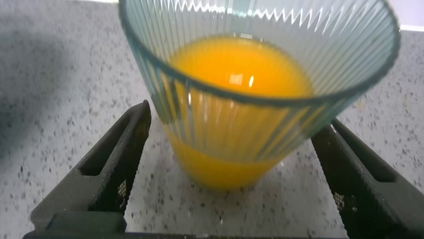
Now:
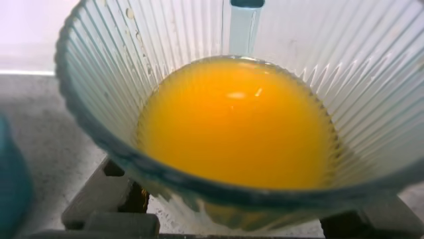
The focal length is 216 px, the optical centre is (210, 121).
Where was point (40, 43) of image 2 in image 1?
out of view
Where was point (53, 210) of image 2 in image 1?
[22, 138]
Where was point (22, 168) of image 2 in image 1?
out of view
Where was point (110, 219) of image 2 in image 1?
on the gripper
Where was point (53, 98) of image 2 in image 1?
[25, 18]
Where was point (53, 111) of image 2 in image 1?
[25, 31]
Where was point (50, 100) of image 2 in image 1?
[20, 20]
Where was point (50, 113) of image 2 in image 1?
[21, 34]
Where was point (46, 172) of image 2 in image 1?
[13, 96]
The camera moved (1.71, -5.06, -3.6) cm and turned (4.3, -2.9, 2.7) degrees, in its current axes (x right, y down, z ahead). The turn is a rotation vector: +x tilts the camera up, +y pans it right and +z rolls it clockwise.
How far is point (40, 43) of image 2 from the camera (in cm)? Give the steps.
Match in image 1: out of view, so can't triangulate
Estimated depth ~ 26.1 cm
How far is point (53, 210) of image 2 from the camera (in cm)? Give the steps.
Match in image 1: (22, 138)
Lens distortion: small
With the camera's turn undone = (22, 138) rotated by (-4.3, 2.9, -2.7) degrees = (40, 162)
Shift in y = 162 - 210 = -48 px
Pixels from centre = 162 - 121 = 41 px
Depth = (focal length * move down - pixels from centre * move ahead) / shift = (216 * (-5.06) - 41 * (-3.6)) / (-48) = (-1092.96 - (-147.6)) / (-48) = -945.36 / (-48) = 19.7 cm
